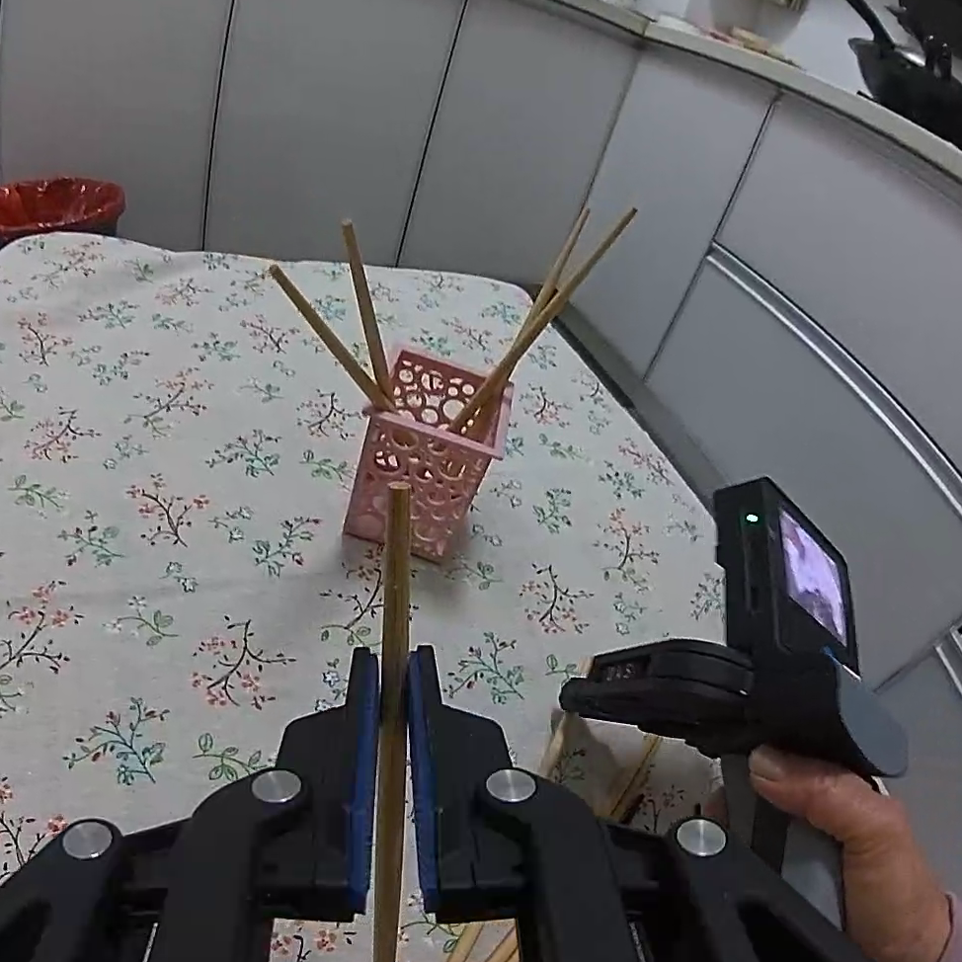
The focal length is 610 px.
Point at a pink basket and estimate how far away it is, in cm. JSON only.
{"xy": [407, 443], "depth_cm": 32.9}
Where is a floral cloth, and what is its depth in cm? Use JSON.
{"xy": [121, 582], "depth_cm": 32.4}
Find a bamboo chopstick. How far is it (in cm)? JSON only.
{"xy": [342, 355], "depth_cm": 27.5}
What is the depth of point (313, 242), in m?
1.12
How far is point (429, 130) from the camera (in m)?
0.99
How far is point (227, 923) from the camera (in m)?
0.05
